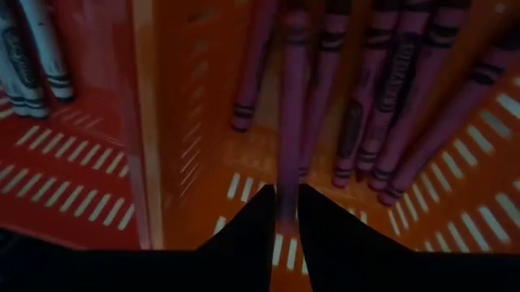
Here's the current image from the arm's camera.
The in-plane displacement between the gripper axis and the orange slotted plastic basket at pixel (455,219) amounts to 60 millimeters right and 3 millimeters down.
